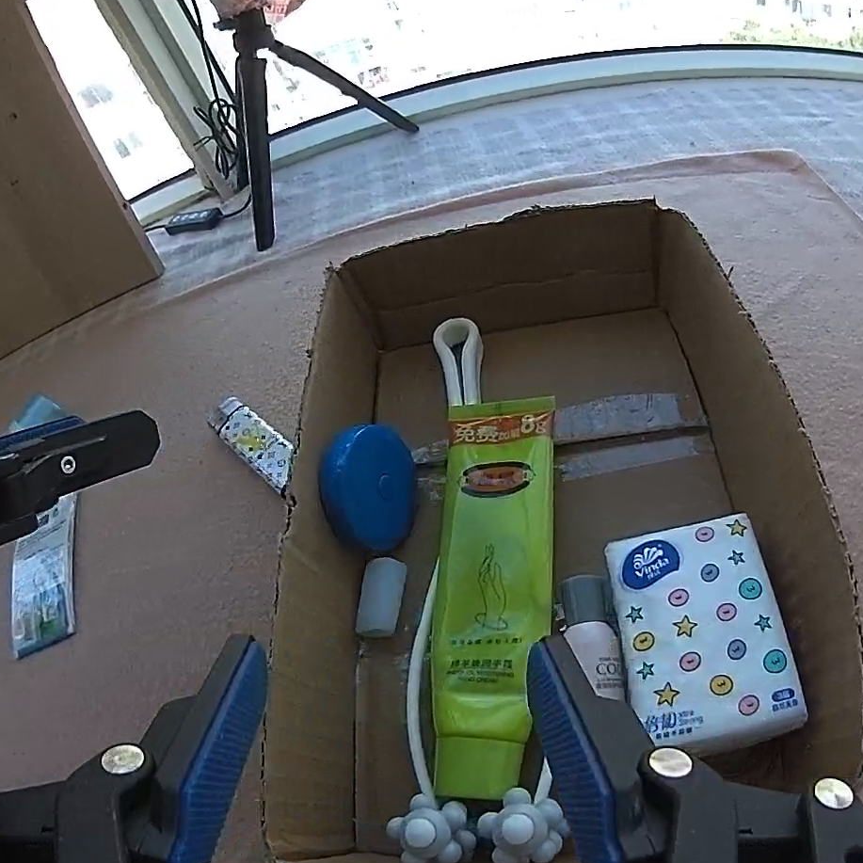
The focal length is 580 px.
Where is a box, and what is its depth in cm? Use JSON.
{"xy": [608, 310], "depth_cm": 27.3}
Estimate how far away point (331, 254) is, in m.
0.388
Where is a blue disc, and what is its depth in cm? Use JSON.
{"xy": [368, 479], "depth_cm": 22.6}
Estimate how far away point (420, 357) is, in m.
0.299
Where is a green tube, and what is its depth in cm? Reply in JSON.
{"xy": [493, 602], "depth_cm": 19.7}
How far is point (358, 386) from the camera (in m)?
0.275
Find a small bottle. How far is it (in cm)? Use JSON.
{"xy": [242, 428], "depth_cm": 30.8}
